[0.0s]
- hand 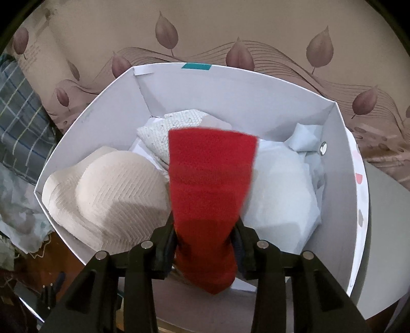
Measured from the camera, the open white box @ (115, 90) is 6.9 inches away.
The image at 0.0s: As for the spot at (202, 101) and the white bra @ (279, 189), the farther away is the spot at (202, 101).
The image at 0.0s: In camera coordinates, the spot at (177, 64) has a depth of 6.7 inches.
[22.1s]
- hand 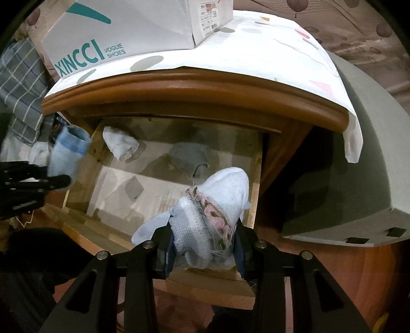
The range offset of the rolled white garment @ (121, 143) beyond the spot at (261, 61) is 8.2 inches.
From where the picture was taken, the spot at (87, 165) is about 11.2 inches away.
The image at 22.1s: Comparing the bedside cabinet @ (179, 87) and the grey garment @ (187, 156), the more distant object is the grey garment.
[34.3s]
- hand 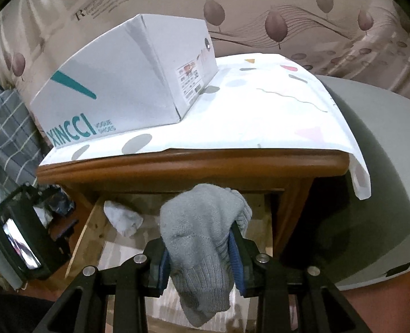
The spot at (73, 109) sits 6.8 inches from the camera.
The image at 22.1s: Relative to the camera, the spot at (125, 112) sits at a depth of 7.5 inches.
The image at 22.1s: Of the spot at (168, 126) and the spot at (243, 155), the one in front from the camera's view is the spot at (243, 155).
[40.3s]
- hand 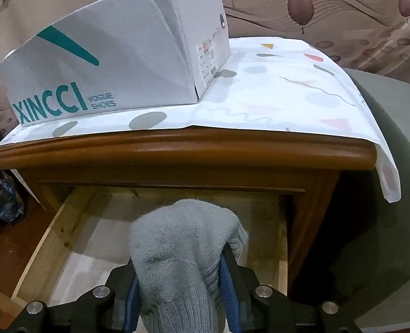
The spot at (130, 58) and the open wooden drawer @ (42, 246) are 12.1 inches apart.
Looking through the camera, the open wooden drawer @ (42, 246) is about 10.9 inches away.
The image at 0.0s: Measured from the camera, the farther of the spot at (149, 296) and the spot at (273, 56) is the spot at (273, 56).
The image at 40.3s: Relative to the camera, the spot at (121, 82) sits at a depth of 7.5 inches.
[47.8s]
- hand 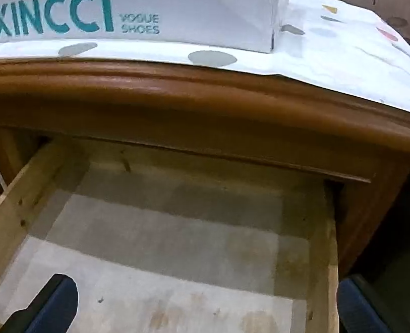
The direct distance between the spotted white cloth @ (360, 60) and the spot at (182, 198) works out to 10.6 inches.
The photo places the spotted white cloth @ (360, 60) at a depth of 8.5 inches.
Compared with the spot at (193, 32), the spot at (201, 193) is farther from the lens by 7.6 inches.
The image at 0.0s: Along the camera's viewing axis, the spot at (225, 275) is 4.1 inches out.
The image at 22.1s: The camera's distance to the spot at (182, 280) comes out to 5.1 inches.
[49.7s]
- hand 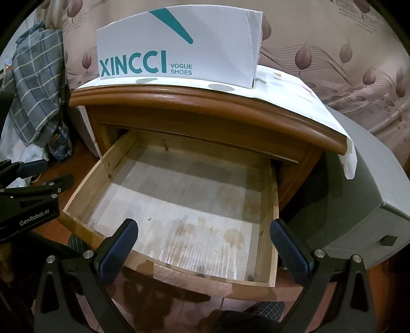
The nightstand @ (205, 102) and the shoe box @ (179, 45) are 3.8 inches apart.
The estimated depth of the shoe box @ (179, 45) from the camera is 6.1 inches.
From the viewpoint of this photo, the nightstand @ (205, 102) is 6.3 inches away.
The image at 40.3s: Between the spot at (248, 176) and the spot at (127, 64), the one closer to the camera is the spot at (127, 64).
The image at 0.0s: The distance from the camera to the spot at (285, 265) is 2.5 inches.
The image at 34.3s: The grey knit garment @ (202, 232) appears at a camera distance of 3.8 inches.
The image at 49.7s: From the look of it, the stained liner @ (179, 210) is 11.9 inches from the camera.
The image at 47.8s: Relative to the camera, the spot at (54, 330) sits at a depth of 3.3 inches.
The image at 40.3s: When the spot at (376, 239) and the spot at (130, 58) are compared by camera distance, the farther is the spot at (376, 239).
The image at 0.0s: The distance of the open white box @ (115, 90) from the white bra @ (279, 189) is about 9.4 inches.
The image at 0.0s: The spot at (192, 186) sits 3.3 inches from the camera.
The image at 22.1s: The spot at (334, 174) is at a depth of 7.6 inches.
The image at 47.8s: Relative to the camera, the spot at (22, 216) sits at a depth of 12.9 inches.
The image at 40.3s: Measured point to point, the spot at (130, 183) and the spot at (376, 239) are 12.5 inches apart.
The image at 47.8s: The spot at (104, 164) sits 17.1 inches from the camera.
